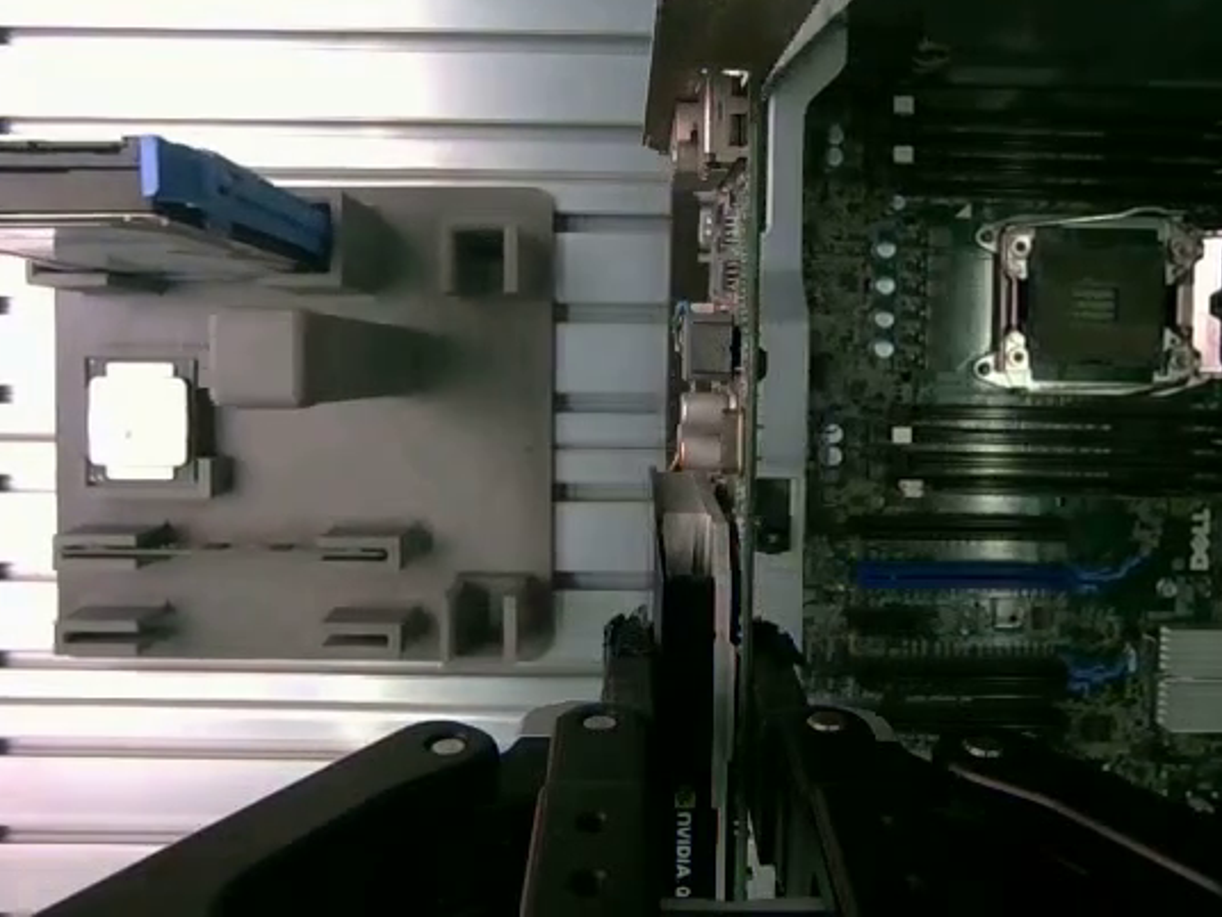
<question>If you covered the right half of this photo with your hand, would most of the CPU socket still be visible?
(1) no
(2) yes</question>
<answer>(1)</answer>
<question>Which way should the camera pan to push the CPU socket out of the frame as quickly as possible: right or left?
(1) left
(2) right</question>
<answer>(1)</answer>
